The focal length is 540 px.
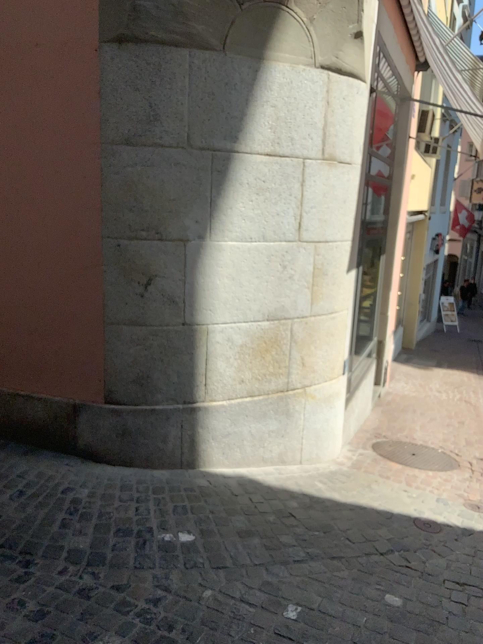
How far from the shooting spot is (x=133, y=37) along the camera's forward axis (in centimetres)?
287

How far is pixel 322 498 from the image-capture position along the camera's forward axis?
3330 mm

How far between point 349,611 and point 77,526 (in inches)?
55.0

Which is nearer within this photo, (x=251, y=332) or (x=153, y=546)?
(x=153, y=546)

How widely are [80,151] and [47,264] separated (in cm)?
69

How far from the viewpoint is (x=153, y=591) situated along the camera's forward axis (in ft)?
7.82

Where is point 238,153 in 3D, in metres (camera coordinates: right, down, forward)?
(-0.02, -0.97, 3.15)

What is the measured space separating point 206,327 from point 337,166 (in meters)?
1.36

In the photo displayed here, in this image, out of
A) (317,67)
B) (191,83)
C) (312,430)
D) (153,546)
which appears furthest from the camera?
(312,430)

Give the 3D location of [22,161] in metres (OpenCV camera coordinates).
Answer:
(-1.28, -0.93, 3.15)

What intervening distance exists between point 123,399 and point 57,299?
0.72 metres

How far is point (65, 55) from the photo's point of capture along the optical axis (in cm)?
295

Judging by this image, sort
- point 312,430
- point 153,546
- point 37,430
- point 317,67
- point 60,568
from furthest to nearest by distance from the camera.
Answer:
point 312,430
point 37,430
point 317,67
point 153,546
point 60,568

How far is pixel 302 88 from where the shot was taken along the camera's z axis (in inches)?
128

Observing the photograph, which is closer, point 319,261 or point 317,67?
point 317,67

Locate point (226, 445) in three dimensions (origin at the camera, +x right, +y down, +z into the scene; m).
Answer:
(-0.11, 0.82, 3.54)

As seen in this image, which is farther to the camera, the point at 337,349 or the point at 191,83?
the point at 337,349

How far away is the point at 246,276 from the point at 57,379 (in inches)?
52.8

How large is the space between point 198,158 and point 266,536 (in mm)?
2097

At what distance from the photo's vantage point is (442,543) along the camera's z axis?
119 inches

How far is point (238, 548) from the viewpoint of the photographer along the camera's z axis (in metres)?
2.72

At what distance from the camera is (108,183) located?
3.03m

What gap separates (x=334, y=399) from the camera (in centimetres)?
402
